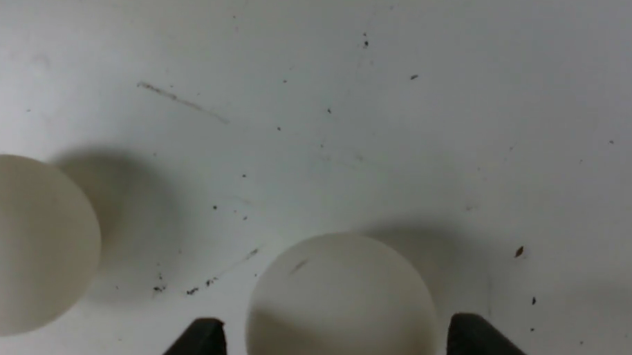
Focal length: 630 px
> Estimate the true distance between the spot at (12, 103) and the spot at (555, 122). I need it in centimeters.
13.2 cm.
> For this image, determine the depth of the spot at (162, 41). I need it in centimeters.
15.3 cm.
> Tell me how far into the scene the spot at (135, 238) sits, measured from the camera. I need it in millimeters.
159 mm.
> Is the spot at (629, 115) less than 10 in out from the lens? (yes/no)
Yes.
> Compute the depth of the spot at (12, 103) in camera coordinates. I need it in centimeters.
16.0 cm.
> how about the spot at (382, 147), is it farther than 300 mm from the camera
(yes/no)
No.
